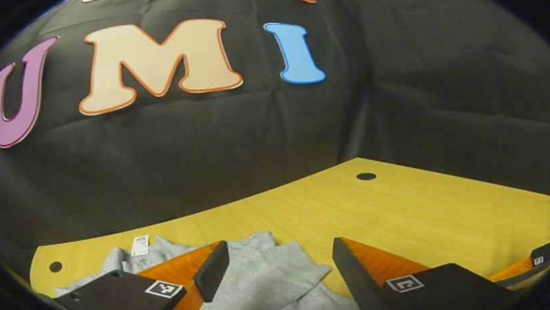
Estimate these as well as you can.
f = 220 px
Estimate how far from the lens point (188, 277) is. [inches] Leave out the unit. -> 3.3
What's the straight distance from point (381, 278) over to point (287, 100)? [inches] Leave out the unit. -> 21.4
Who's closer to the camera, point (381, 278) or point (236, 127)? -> point (381, 278)
